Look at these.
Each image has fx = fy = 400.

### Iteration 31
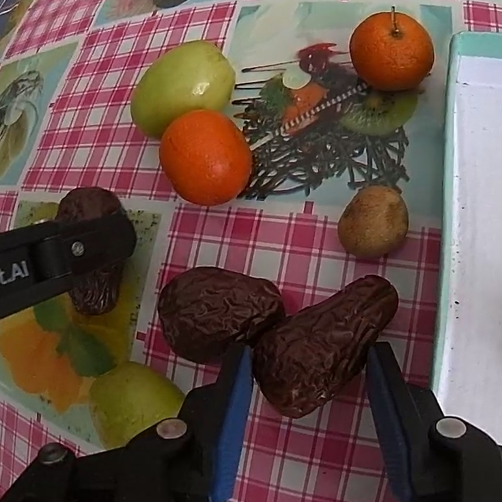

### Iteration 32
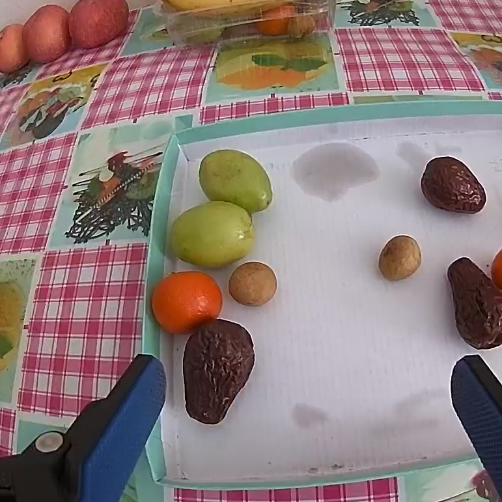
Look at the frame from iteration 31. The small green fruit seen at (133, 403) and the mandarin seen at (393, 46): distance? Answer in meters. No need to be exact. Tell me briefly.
Best guess: 0.17 meters.
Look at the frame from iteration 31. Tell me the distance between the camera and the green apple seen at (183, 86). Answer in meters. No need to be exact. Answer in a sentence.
The camera is 0.15 meters from the green apple seen at (183, 86).
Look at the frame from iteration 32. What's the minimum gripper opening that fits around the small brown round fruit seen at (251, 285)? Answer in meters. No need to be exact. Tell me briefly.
The small brown round fruit seen at (251, 285): about 0.03 meters.
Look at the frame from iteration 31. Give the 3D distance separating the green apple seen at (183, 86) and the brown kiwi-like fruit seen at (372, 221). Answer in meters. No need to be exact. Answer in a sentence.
It's about 0.10 meters.
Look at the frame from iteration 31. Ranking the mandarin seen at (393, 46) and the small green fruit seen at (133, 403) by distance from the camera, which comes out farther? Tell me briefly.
Farther: the mandarin
